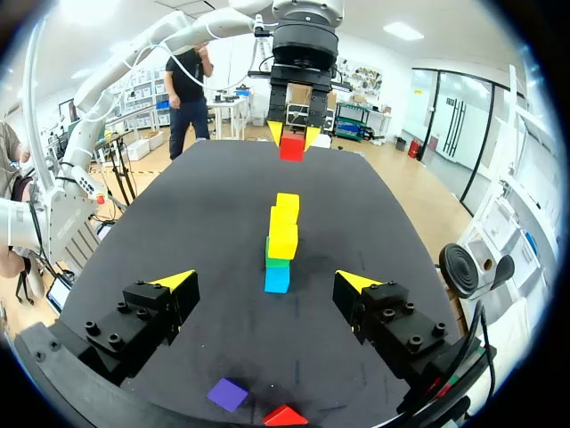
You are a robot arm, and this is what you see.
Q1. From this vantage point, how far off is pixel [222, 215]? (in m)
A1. about 0.36 meters

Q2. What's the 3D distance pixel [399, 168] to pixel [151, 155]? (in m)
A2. about 4.10 meters

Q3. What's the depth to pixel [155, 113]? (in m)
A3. about 3.50 meters

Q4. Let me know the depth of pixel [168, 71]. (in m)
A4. about 1.01 meters

